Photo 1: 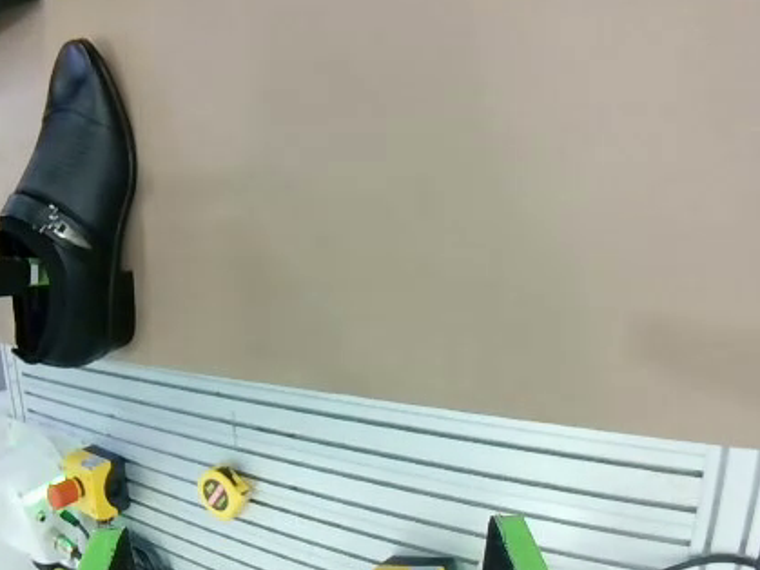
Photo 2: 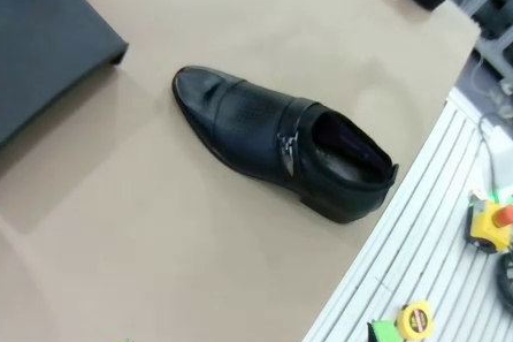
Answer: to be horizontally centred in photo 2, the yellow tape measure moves left.
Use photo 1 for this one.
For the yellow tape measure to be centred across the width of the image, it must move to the right.
